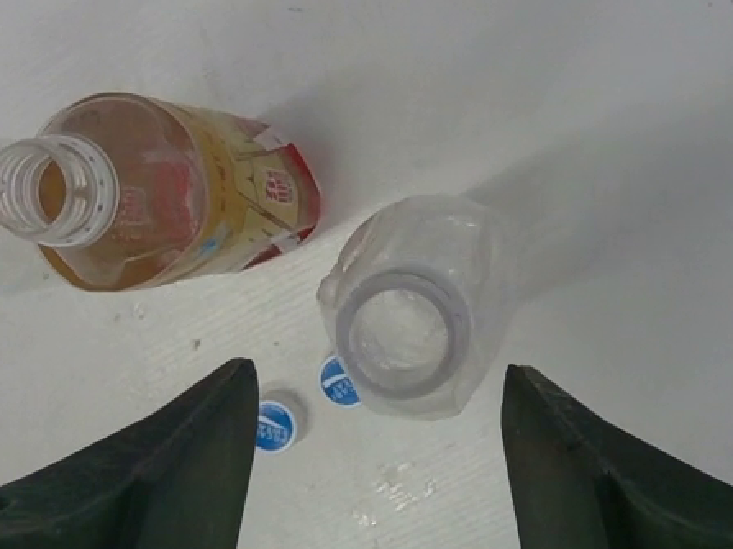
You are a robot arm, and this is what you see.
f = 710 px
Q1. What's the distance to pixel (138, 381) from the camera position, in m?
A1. ~0.386 metres

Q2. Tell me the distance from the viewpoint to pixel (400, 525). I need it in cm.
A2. ~37.1 centimetres

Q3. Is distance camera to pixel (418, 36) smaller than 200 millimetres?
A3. no

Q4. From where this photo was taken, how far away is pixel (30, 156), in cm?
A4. ~18.8 centimetres

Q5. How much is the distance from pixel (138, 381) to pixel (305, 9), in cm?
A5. ~21.2 centimetres

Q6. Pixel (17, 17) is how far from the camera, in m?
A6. ~0.377 metres

